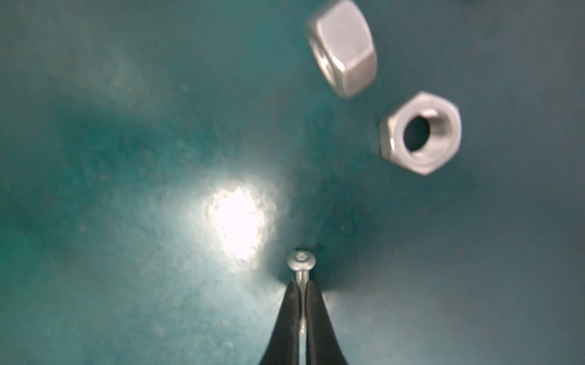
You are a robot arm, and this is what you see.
What's the distance to the thin silver screw located at <301, 262> from the camera position? (Unit: mm) Number only.
93

What depth does the camera see the spot at <425, 140> at? (Unit: mm) Number only.
83

How long would a straight line from the thin silver screw located at <301, 262> to the spot at <475, 343> be? (Unit: mm) Number only.
94

What is the distance between the camera and the spot at <443, 298>? (Unit: mm) Number only.
96

What's the length of the vector from the spot at <425, 140> to the spot at <118, 335>? (Unit: mm) Number only.
180

From the camera, how far is the spot at <475, 343>? (Unit: mm) Number only.
100

Please tell me the depth of the spot at <175, 119> as seen from the camera. (Unit: mm) Number only.
88

